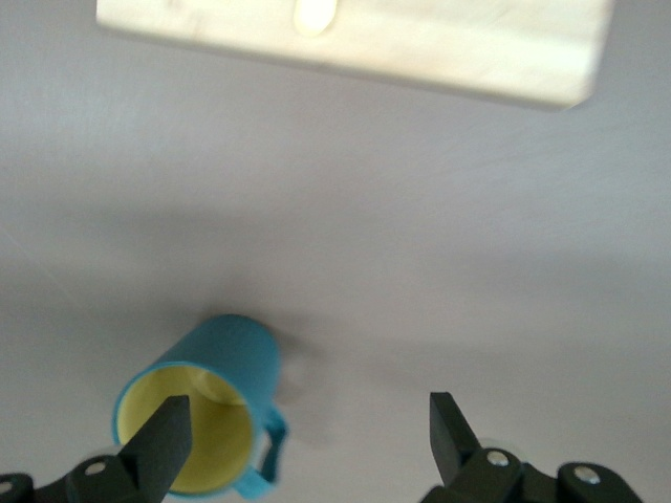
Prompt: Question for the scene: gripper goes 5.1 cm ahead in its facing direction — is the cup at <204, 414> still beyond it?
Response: yes

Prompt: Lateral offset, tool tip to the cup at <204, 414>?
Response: Around 8.1 cm to the left.

